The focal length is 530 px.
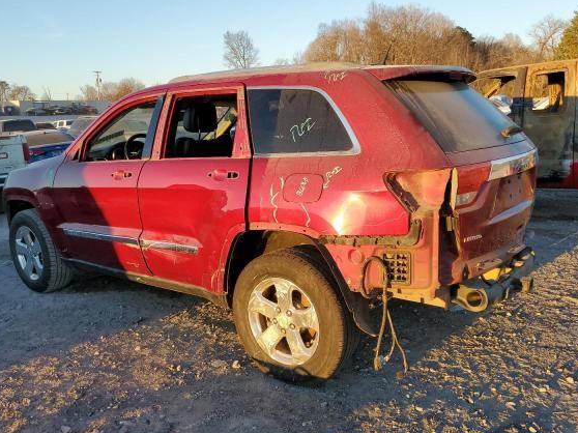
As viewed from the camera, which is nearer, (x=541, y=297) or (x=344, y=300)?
(x=344, y=300)

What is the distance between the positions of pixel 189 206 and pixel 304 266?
102 centimetres

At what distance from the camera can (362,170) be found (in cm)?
291

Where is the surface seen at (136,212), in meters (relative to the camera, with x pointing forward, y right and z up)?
(4.09, -1.19, 0.03)

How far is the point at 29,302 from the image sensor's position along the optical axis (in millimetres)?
4942

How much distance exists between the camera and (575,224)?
285 inches

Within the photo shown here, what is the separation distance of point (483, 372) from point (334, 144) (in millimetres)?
1767

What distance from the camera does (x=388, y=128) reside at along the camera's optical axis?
2934 millimetres

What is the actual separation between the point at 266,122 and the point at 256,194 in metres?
0.50

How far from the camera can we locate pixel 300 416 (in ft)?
9.77

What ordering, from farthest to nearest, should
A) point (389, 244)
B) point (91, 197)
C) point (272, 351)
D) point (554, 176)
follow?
point (554, 176)
point (91, 197)
point (272, 351)
point (389, 244)

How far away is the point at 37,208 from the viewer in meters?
5.02

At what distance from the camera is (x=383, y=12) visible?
49.5 metres

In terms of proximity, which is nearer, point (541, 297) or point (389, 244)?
point (389, 244)

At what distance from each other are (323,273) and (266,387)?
835 millimetres

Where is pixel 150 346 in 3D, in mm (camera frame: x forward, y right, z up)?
(3927, -1038, -975)

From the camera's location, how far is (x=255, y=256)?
3.66 metres

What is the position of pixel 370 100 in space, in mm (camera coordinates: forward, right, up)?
(3027, 462, 656)

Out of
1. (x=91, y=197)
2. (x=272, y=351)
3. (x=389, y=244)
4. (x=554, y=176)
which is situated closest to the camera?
(x=389, y=244)

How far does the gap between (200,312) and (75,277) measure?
5.45 feet

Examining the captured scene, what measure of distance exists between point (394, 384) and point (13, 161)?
8834 mm

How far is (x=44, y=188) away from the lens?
4.88 m

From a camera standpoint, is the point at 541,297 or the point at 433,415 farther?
the point at 541,297
